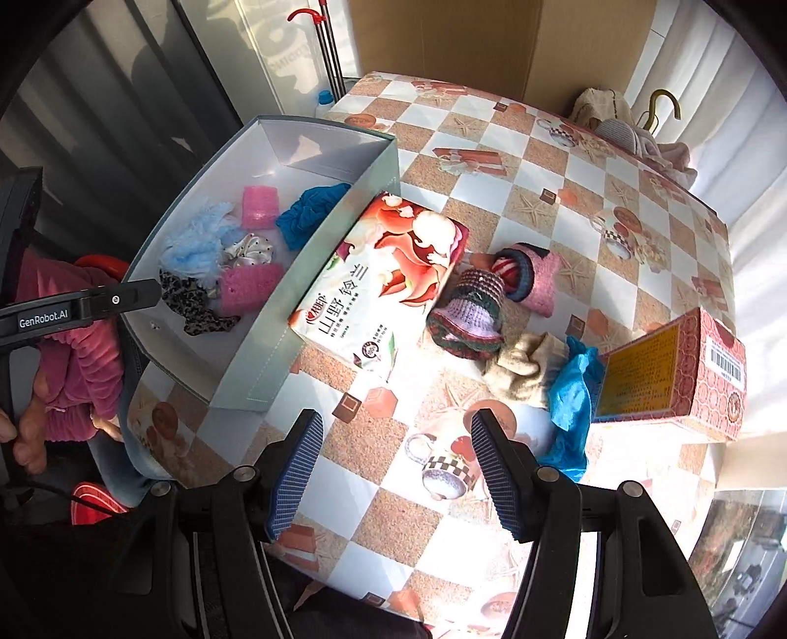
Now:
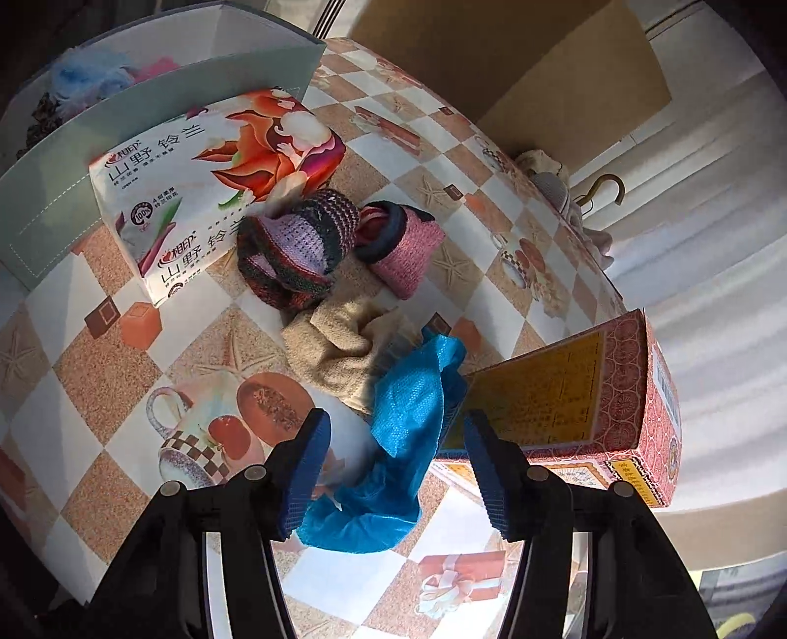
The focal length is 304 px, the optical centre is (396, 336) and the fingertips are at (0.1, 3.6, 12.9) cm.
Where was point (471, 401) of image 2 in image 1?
[608, 379]
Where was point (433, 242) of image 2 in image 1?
[554, 269]
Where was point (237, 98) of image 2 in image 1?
[364, 220]
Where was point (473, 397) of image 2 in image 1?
[610, 376]
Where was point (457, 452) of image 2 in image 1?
[605, 417]
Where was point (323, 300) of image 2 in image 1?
[501, 347]
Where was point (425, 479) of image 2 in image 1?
[588, 438]
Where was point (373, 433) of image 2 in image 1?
[552, 420]
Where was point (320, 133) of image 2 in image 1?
[448, 230]
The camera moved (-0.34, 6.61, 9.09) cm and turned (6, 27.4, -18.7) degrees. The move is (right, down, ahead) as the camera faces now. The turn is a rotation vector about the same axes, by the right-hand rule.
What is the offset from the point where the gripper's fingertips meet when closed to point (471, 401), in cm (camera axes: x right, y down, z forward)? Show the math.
In image 1: (608, 379)
Lens distortion: too large to triangulate
Depth ≈ 19.7 cm
Right of the camera ≈ 5.0 cm
Down from the camera ≈ 4.4 cm
From the fingertips = (right, down, depth) − fingertips = (5.0, 4.4, 19.7) − (0.1, 3.6, 12.9) = (4.9, 0.8, 6.8) cm
Is that point where the fingertips would close? no
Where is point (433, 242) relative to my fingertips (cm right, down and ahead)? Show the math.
In image 1: (554, 269)
Lens distortion: noticeable, but triangulation still works here
With the camera's turn undone = (554, 269) rotated by (-6, -27.4, 18.7) degrees = (404, 333)
Shift in y = 333 − 242 = 91 px
Pixels from centre = 333 − 336 = -3 px
Depth = (focal length × move down − pixels from centre × move ahead) ÷ shift = (304 × 6.61 − (-3) × 9.09) ÷ 91 = (2009.44 − (-27.27)) ÷ 91 = 2036.71 ÷ 91 = 22.4 cm
Right of the camera ≈ 2.8 cm
Down from the camera ≈ -7.2 cm
From the fingertips = (right, down, depth) − fingertips = (2.8, -7.2, 22.4) − (0.1, 3.6, 12.9) = (2.7, -10.8, 9.5) cm
Is that point where the fingertips would close? no
